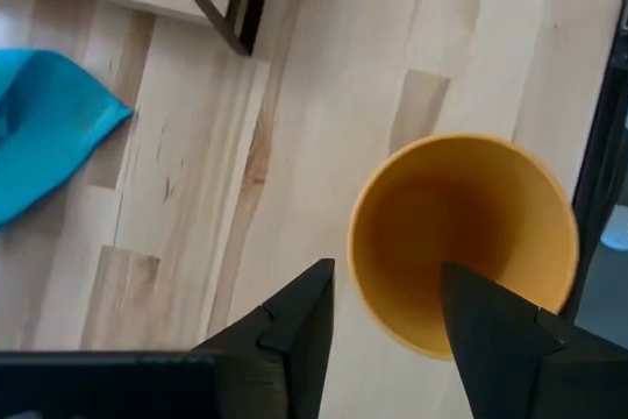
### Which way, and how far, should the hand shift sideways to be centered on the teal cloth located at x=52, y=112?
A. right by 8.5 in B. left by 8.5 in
B.

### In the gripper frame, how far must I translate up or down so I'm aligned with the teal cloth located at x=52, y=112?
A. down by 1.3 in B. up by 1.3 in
B.

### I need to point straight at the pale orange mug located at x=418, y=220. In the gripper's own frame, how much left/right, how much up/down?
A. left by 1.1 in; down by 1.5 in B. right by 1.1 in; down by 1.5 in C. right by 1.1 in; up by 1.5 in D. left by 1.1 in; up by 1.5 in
B.

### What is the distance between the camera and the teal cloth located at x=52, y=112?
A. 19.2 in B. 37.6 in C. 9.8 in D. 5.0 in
C.

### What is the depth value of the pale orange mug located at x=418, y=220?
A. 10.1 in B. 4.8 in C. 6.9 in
A.

